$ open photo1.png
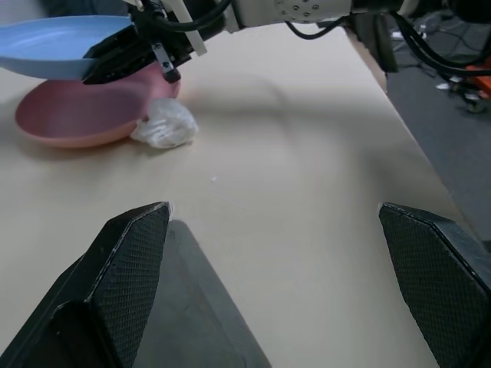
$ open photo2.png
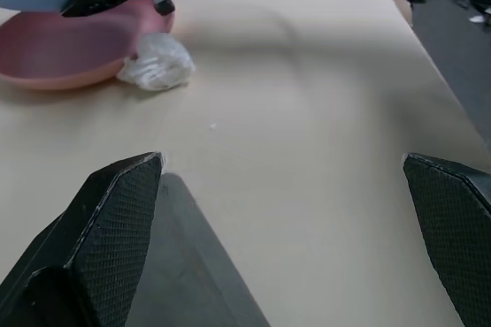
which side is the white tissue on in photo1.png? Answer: left
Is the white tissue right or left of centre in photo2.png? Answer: left
